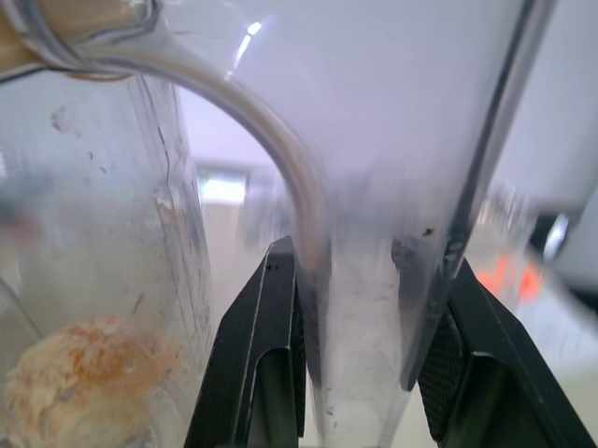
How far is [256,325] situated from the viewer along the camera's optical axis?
0.06 meters

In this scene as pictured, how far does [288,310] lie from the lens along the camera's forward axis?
6.6 centimetres

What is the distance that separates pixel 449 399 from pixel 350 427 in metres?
0.03

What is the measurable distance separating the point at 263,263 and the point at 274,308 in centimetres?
1.2

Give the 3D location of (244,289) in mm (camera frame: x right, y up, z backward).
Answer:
(-10, -13, -71)

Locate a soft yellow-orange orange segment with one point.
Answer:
[80,377]

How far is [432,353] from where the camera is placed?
0.07 meters

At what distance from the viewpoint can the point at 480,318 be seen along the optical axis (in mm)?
64

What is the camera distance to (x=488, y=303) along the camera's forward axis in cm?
6.8

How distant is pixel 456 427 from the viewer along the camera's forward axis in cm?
6.5

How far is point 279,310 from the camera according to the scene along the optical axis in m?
0.07

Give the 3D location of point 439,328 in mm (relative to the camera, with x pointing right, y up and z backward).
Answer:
(26, -19, -66)

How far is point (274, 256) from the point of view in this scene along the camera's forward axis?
76 millimetres
